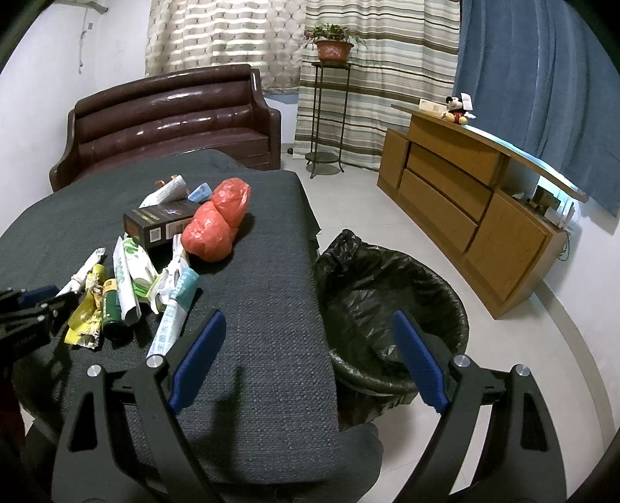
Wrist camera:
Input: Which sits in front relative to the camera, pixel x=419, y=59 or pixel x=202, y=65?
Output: Pixel x=419, y=59.
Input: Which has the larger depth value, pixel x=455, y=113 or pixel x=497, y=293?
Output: Pixel x=455, y=113.
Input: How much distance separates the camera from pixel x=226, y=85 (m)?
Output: 1.569 meters.
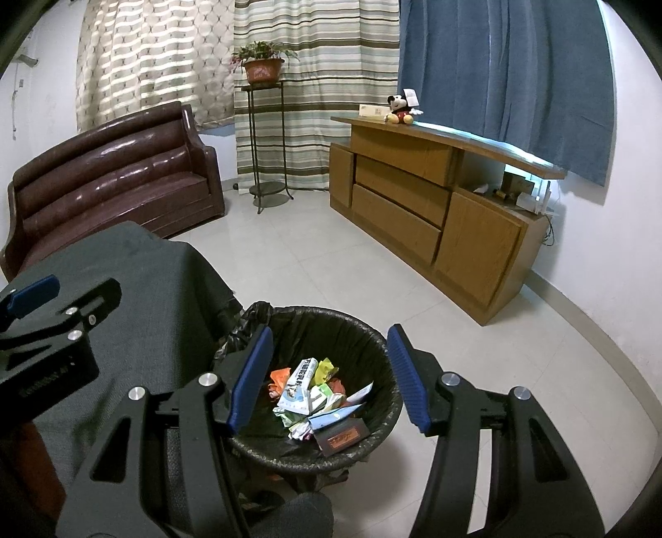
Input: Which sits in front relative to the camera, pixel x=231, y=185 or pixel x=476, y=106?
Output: Pixel x=476, y=106.
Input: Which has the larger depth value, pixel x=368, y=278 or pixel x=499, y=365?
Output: Pixel x=368, y=278.
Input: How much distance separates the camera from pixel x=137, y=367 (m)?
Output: 0.158 meters.
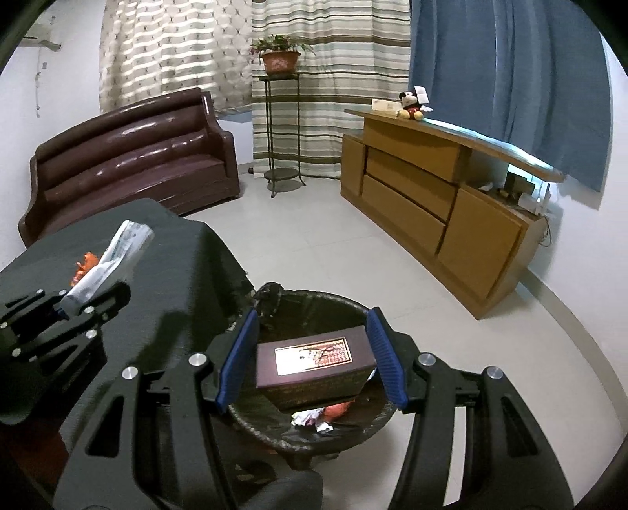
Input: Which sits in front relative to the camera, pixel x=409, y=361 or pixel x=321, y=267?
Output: Pixel x=409, y=361.
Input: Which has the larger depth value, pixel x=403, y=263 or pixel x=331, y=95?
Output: Pixel x=331, y=95.
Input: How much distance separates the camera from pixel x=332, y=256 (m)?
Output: 1.164 meters.
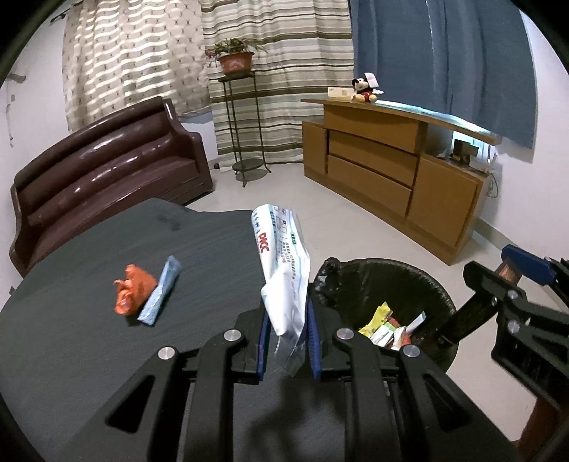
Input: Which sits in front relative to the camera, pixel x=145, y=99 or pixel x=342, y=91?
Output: Pixel x=342, y=91.
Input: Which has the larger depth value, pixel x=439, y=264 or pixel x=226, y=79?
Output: Pixel x=226, y=79.
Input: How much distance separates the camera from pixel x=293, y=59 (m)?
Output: 1.324 meters.
